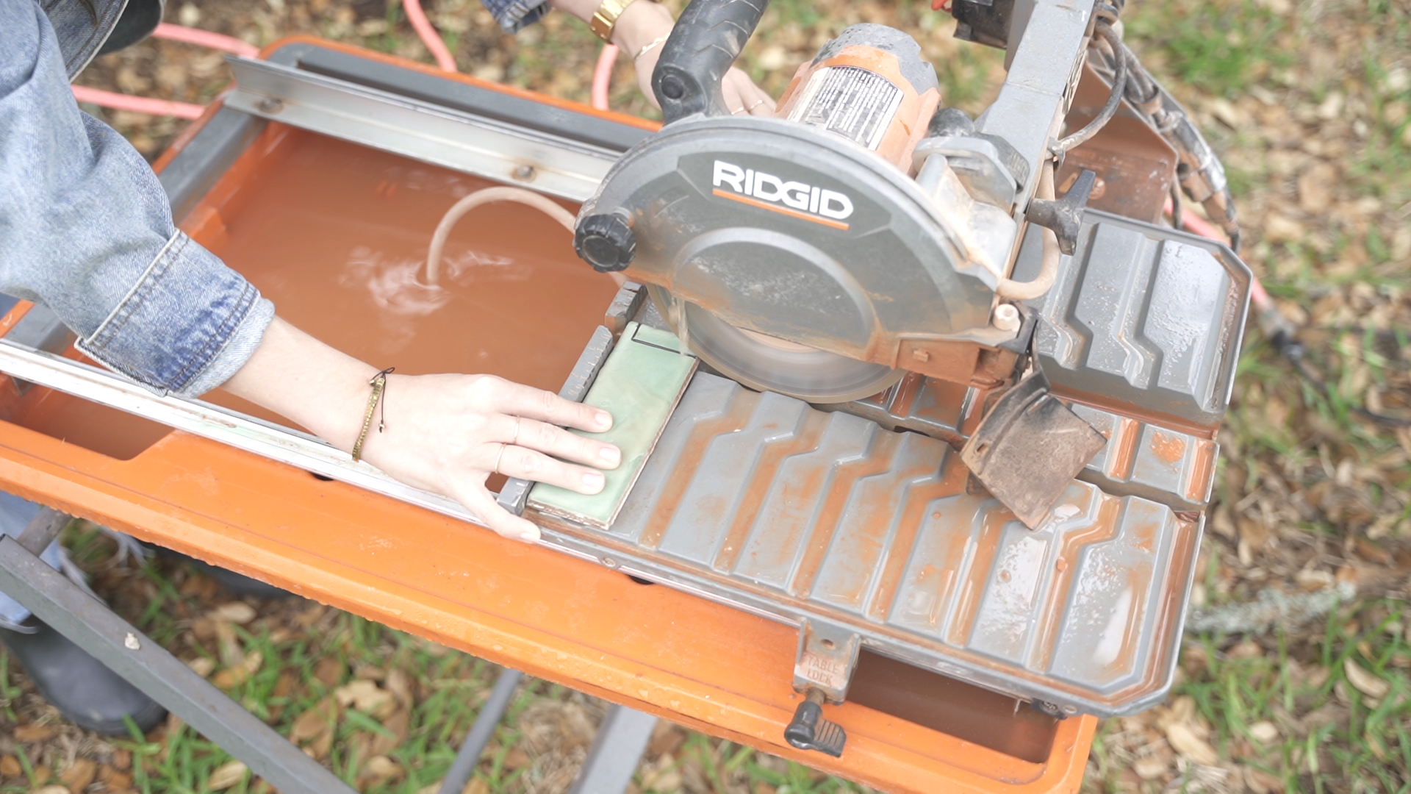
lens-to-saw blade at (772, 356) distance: 0.95 m
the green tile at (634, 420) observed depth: 0.94 m
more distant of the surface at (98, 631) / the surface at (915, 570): The surface at (98, 631)
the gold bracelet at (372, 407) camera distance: 0.93 m
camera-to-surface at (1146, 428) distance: 0.94 m
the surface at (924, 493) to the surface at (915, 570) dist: 0.06 m
